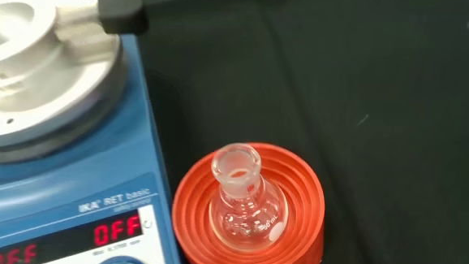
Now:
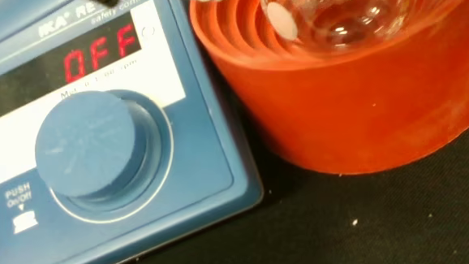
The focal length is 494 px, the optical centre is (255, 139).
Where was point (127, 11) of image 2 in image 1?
[136, 209]
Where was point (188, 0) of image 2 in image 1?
[172, 210]
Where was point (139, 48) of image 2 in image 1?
[142, 233]
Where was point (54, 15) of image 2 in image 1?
[90, 199]
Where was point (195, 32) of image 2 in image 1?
[174, 230]
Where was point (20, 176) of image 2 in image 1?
out of view
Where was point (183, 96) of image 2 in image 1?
out of view
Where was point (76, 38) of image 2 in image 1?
[103, 218]
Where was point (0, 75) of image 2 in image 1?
[53, 232]
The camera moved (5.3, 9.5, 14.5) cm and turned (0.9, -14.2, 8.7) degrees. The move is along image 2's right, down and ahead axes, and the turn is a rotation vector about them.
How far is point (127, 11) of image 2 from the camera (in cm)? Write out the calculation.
Same point in image 1: (136, 209)
Lens distortion: small
Without the rotation = (136, 209) rotated by (-0.9, 14.2, -8.7) degrees = (272, 223)
Disparity in y = 223 − 11 = 212 px
Pixels from centre = 223 − 139 = 84 px
Depth = (focal length × move down − pixels from centre × move ahead) / disparity = (494 × 9.5 − 84 × 14.5) / 212 = (4693 − 1218) / 212 = 3475 / 212 = 16.4 cm
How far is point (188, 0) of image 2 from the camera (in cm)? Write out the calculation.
Same point in image 1: (172, 210)
Lens distortion: small
Without the rotation = (172, 210) rotated by (-0.9, 14.2, -8.7) degrees = (307, 220)
Disparity in y = 220 − 0 = 220 px
Pixels from centre = 220 − 139 = 81 px
Depth = (focal length × move down − pixels from centre × move ahead) / disparity = (494 × 9.5 − 81 × 14.5) / 220 = (4693 − 1174.5) / 220 = 3518.5 / 220 = 16.0 cm
